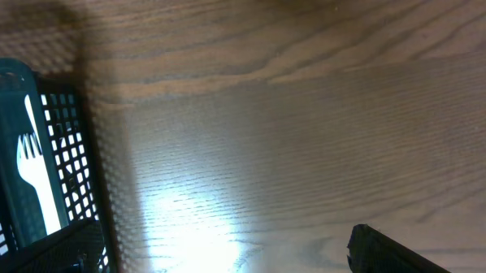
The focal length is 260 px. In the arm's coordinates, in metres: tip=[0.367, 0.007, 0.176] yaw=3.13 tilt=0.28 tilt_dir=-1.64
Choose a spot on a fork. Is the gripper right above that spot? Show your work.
Fork: pixel (29, 155)
Going straight down, the gripper lands at: (221, 151)
Offset right in the picture ~ -0.198 m
Offset up in the picture ~ -0.003 m
Picture right, in the arm's axes = (cos(yaw), sin(yaw)) = (cos(3.13), sin(3.13)) = (-1.000, 0.012)
Picture up, in the arm's axes = (-sin(yaw), cos(yaw)) = (-0.012, -1.000)
Move = offset right * picture right + offset up * picture up = -0.198 * (-1.000, 0.012) + (-0.003) * (-0.012, -1.000) = (0.198, 0.001) m
New position = tip + move = (0.367, 0.007) + (0.198, 0.001) = (0.565, 0.008) m
Length of the move = sqrt(0.198**2 + 0.001**2) = 0.198 m
Lined up (within 0.02 m)? 0.198 >= 0.02, so no
